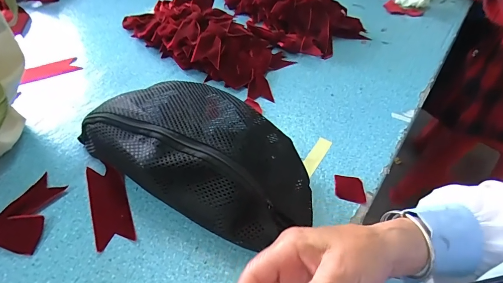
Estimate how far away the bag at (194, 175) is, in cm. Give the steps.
Endpoints: (115, 96), (312, 224)
True size ≈ 25.5 cm
Apparent size = √((312 - 115)² + (224 - 96)²) = 235 px
Focal length ≈ 310 px
Depth = focal length · true size / apparent size = 310 · 25.5 / 235 = 33.6 cm
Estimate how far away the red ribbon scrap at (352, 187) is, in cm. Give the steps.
Endpoints: (334, 189), (364, 189)
True size ≈ 3.5 cm
Apparent size = 364 - 334 = 30 px
Depth = focal length · true size / apparent size = 310 · 3.5 / 30 = 36.2 cm
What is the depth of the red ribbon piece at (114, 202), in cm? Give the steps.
Endpoints: (87, 167), (102, 251)
True size ≈ 9.4 cm
Apparent size = √((102 - 87)² + (251 - 167)²) = 85 px
Depth = focal length · true size / apparent size = 310 · 9.4 / 85 = 34.3 cm
